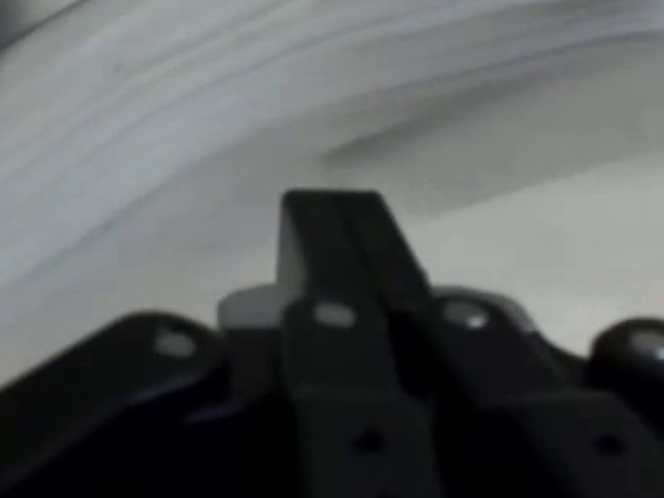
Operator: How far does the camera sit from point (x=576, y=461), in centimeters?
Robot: 10.1 cm.
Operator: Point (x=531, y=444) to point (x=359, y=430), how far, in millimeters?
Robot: Just about 14 mm.
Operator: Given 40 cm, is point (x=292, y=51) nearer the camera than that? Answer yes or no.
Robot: yes
